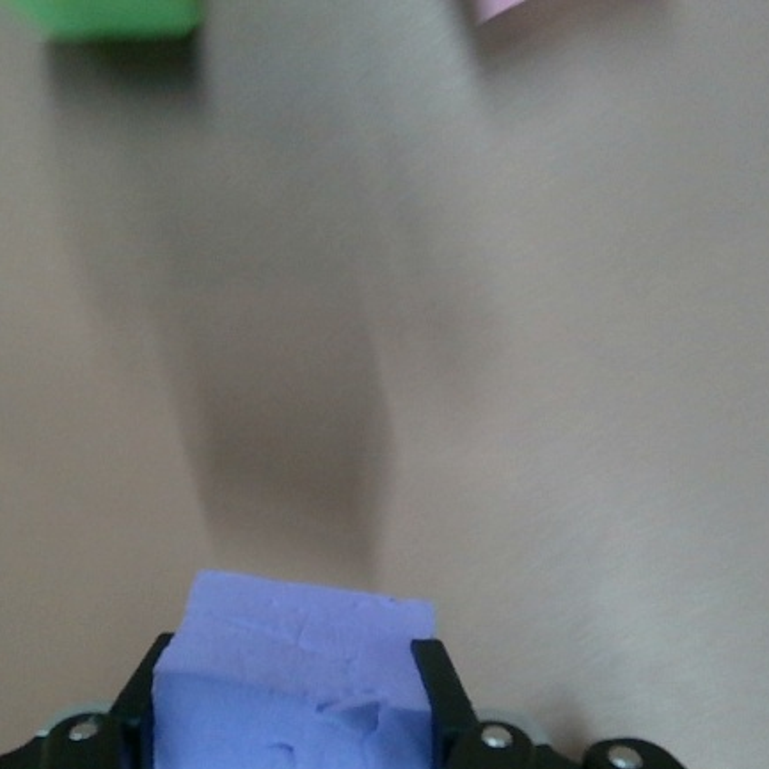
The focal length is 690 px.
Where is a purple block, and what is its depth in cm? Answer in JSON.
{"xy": [290, 697], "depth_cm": 12.3}
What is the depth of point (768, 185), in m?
0.215
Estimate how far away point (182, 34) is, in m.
0.238
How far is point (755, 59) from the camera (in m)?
0.210
